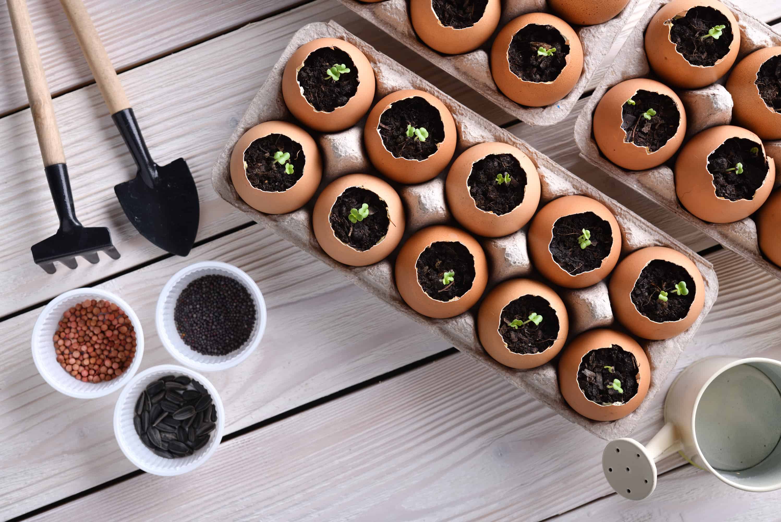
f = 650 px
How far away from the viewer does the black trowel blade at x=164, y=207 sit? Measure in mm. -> 347 millimetres
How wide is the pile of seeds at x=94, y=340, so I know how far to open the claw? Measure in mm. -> 43 millimetres
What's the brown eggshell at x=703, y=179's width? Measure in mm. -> 44 millimetres
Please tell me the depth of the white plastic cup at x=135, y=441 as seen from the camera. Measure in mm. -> 340 millimetres
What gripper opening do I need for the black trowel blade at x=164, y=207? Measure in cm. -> 4.9 centimetres
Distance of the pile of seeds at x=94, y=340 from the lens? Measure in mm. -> 343 millimetres
